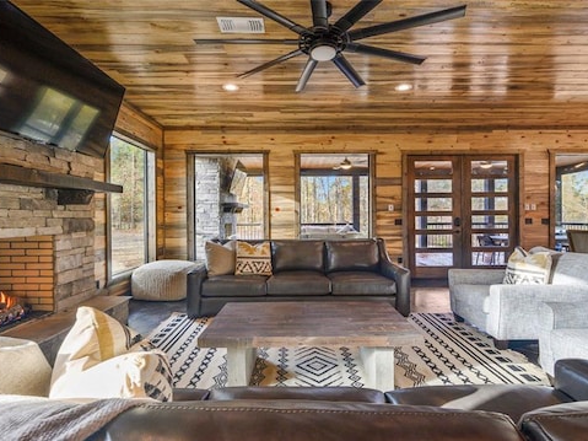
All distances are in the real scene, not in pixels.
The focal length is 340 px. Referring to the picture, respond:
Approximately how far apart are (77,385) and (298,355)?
83.0 inches

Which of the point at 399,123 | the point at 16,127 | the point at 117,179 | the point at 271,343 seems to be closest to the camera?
the point at 271,343

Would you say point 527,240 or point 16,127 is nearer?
point 16,127

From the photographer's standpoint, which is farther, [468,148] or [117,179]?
[468,148]

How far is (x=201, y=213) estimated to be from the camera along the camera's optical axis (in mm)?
6405

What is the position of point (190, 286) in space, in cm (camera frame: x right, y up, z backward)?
(-111, -72, -365)

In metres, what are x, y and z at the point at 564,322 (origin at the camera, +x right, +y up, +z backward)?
(1.73, -0.65, -2.15)

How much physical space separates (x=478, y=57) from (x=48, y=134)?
389cm

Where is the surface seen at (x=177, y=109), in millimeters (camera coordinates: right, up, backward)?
(-1648, 1563, -4776)

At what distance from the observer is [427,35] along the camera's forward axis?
111 inches

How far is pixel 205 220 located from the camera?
6436 millimetres

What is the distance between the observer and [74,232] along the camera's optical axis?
328 centimetres

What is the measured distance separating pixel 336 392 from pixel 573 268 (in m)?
2.60

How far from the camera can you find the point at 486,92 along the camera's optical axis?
4165 millimetres

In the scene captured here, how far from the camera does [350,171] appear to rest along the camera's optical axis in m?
9.21

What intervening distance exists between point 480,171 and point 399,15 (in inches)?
164

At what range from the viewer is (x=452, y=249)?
579 centimetres

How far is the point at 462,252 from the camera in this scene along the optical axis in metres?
5.74

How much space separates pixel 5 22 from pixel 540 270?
432 centimetres

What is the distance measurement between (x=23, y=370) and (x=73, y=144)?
271 cm

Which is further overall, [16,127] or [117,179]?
[117,179]

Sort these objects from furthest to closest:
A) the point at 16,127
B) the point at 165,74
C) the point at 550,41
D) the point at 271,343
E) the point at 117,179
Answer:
the point at 117,179 → the point at 165,74 → the point at 550,41 → the point at 16,127 → the point at 271,343

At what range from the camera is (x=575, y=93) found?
4.21 meters
